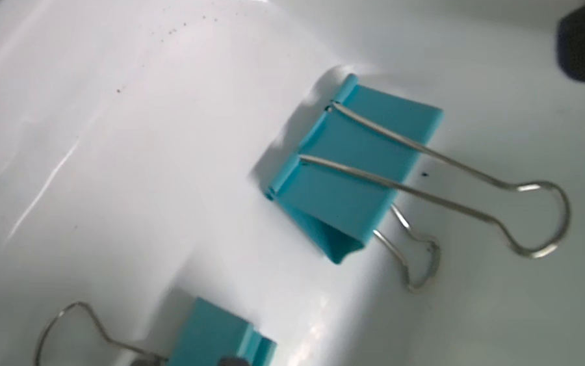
Which sits further from the lens, the point at column 201, row 309 or the point at column 69, row 103? Answer: The point at column 201, row 309 is more distant.
Camera distance of the point at column 220, row 17? Report lengths in cm. Answer: Depth: 13.3 cm.
distance camera the point at column 259, row 66
Report lengths in cm. Answer: It's about 14.2 cm away.
What is the distance between the camera and the point at column 236, row 56? Report lengths in cm. Answer: That's 13.7 cm.
What's the distance to the point at column 313, row 0 from the camera position? Report lengths in cm. Answer: About 14.1 cm from the camera.
How far into the scene is the point at column 325, row 142, counting from the camera? Report lengths in cm. Answer: Looks like 14.5 cm.
